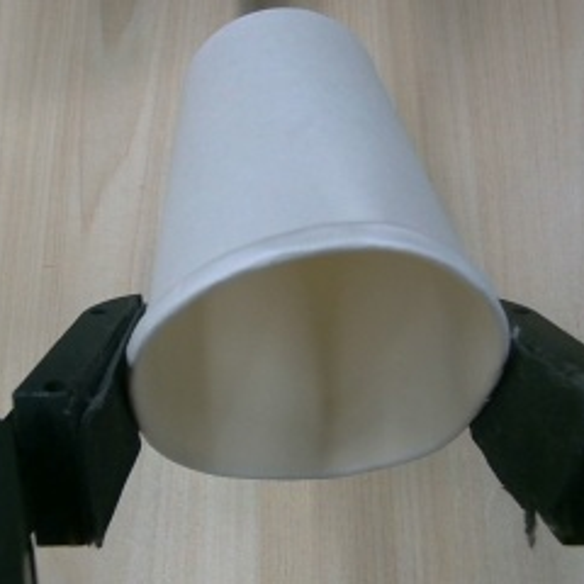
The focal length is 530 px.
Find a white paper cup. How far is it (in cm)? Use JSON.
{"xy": [319, 346], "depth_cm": 7.5}
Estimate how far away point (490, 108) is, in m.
0.20
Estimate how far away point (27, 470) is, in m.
0.07
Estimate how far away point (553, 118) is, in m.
0.19
